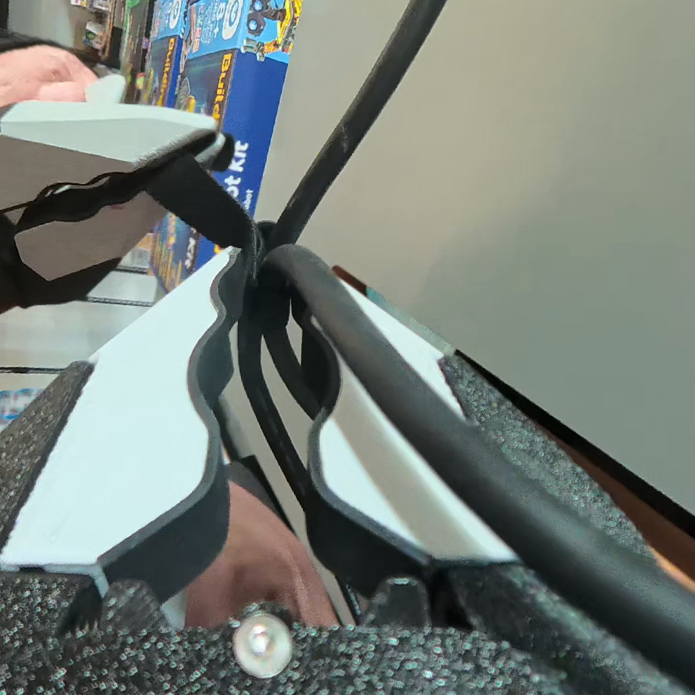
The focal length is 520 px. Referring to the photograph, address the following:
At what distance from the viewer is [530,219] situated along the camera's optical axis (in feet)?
0.707

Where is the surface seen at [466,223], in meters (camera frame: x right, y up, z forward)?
(0.051, 0.058, 0.243)

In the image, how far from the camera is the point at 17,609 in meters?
0.055

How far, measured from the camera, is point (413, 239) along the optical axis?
27.3cm

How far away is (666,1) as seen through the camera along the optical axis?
0.176 m

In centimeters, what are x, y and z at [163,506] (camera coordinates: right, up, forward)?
(-2.5, -2.1, 6.8)

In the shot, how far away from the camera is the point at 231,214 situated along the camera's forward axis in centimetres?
15.5

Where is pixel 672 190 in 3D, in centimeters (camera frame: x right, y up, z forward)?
(9.7, 5.0, 17.4)

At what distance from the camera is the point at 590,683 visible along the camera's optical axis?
0.196 ft

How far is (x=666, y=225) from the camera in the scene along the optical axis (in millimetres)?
176

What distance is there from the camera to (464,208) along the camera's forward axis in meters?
0.245

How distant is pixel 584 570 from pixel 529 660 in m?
0.011

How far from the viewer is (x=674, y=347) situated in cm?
17.4
